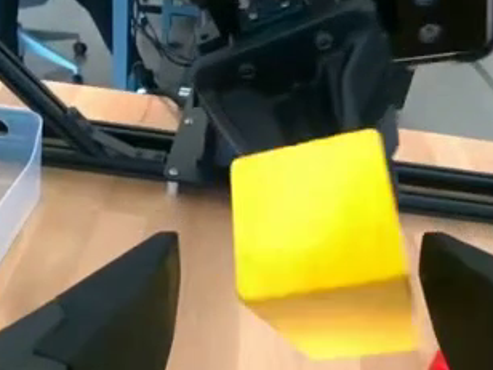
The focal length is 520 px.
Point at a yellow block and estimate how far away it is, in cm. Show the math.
Position in the image: (316, 218)
Edges: (236, 260), (400, 238)
Apparent span = sqrt((400 - 236)^2 + (260 - 238)^2) = 165 px
Physical span ≈ 3.1 cm
Distance = focal length * physical span / apparent span = 520 * 3.1 / 165 = 9.8 cm
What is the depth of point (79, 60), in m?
2.46
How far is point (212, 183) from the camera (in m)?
0.53
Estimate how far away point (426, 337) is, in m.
0.42
